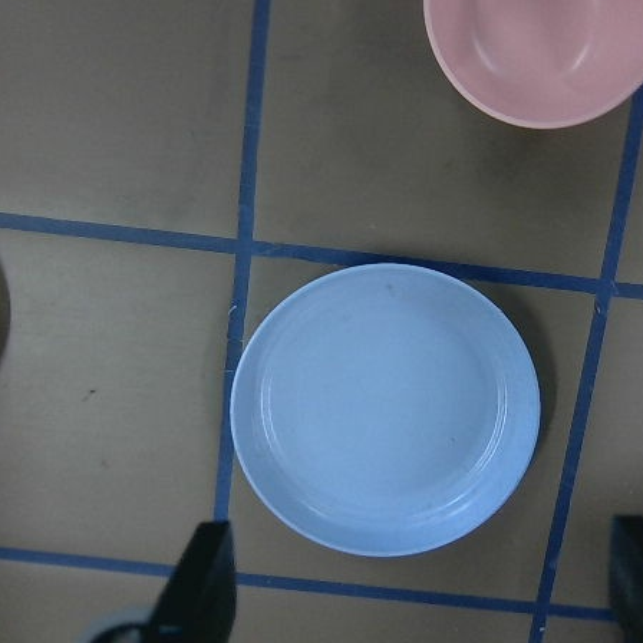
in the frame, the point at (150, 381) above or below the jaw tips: Above.
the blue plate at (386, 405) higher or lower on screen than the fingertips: Higher.
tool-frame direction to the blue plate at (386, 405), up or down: Down.
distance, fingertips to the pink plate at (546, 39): 0.33 metres.
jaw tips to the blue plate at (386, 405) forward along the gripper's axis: 0.29 metres.
